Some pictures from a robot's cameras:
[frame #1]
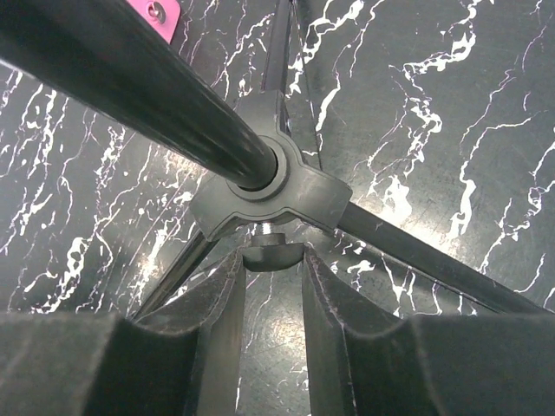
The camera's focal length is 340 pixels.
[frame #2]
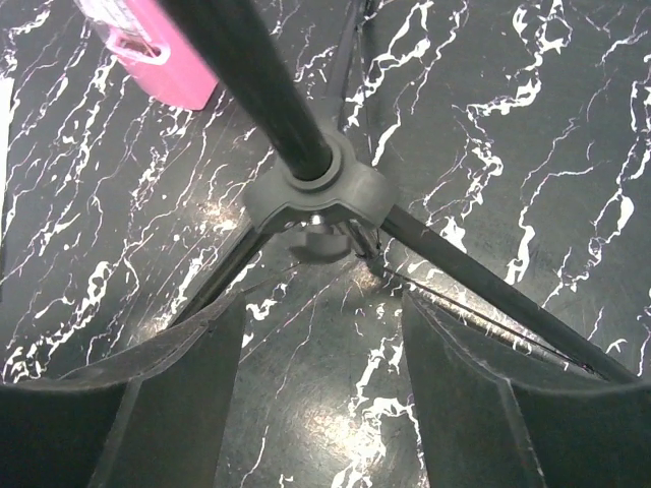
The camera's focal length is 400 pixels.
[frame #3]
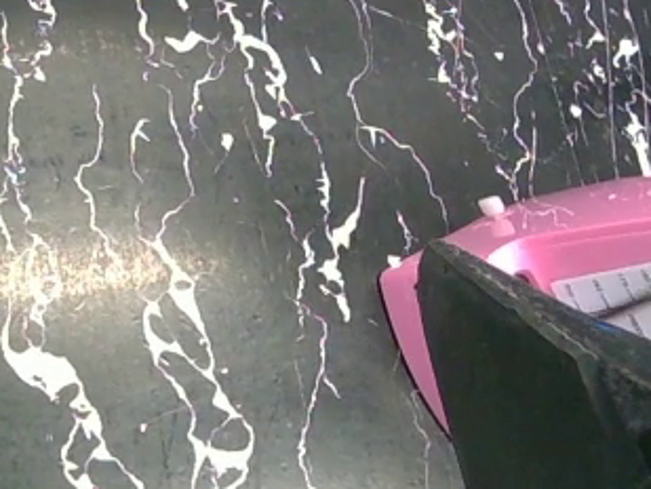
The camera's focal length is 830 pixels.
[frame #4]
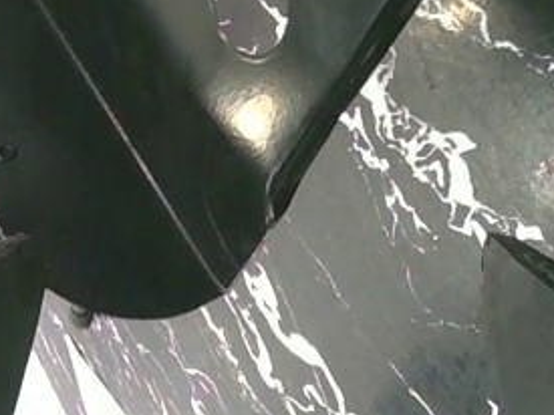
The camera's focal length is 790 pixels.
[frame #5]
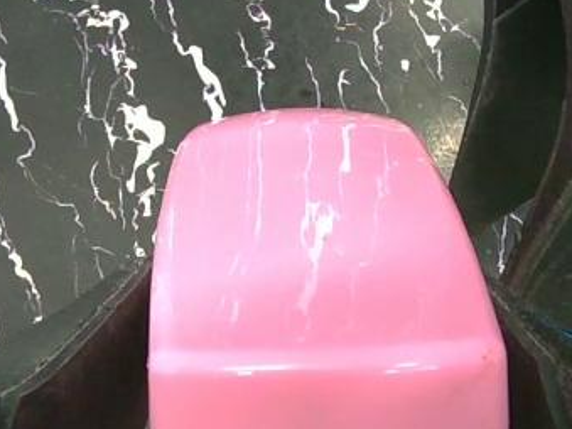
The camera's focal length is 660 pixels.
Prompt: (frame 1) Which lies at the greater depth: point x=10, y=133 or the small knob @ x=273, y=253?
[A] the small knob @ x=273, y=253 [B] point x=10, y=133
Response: B

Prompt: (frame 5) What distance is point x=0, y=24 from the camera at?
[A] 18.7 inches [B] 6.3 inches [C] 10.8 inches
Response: A

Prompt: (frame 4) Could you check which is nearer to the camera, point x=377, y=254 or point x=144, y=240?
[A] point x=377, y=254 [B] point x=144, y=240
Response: B

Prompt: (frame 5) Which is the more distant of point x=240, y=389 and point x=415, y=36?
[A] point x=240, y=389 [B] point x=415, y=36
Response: B

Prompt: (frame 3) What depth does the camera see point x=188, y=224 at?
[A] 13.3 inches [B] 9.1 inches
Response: A

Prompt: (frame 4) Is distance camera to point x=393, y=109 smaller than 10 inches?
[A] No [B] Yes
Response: B

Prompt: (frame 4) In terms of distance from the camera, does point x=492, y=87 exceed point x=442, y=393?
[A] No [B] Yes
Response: A

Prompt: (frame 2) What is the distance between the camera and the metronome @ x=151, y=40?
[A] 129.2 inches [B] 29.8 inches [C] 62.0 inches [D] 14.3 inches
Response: D

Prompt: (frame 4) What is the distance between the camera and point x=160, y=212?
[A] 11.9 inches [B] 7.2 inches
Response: B

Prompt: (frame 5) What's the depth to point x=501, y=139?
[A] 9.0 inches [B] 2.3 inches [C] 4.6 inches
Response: A

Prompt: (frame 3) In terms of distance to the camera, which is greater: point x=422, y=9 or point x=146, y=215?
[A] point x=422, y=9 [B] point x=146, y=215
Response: A

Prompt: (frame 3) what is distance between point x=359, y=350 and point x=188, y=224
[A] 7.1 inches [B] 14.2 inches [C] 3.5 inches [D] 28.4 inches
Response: C

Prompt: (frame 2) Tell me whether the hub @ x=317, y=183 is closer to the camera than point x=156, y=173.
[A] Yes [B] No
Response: A

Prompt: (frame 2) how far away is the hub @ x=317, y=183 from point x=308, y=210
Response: 0.4 inches

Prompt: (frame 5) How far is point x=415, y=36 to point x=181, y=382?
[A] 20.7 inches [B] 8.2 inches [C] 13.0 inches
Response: C

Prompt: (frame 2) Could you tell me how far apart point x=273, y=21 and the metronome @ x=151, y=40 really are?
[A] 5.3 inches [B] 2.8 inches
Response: A

